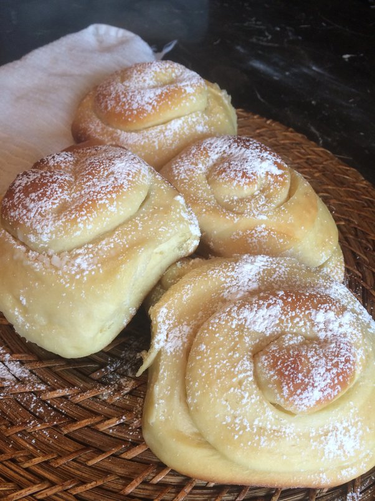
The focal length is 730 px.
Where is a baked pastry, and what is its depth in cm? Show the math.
Position in the image: (253, 204)
Endpoints: (176, 156), (343, 261)
Span in the image = √((343 - 176)² + (261 - 156)²) = 197 px
Real span ≈ 9.8 cm
Distance = focal length × real span / span in the image = 730 × 9.8 / 197 = 36.3 cm
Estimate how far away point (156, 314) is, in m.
0.326
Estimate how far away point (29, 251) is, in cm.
33.3
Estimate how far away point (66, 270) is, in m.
0.324
